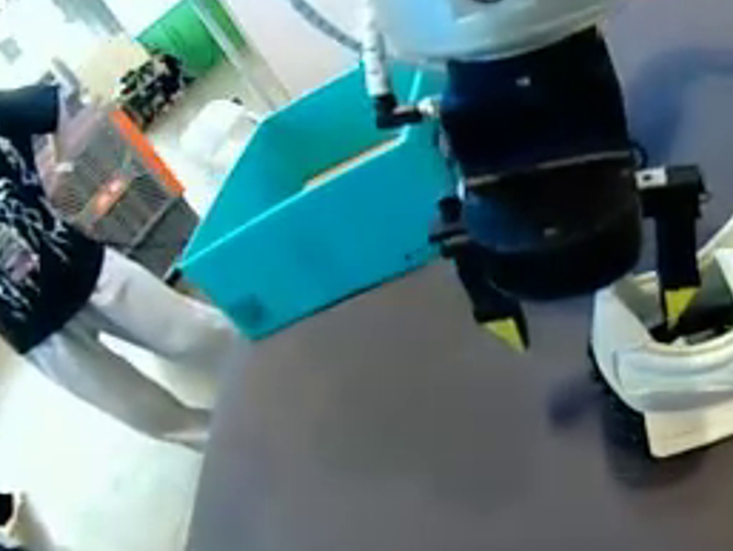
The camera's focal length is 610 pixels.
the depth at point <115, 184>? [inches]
Estimated at 123.6in.
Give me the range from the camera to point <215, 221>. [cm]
Roughly 75.8cm from the viewpoint.
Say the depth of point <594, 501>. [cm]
The camera is 34.9cm from point <594, 501>.
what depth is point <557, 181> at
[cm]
22.2cm from the camera.
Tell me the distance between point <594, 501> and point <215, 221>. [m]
Best guess: 0.575m.
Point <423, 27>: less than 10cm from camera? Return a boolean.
false
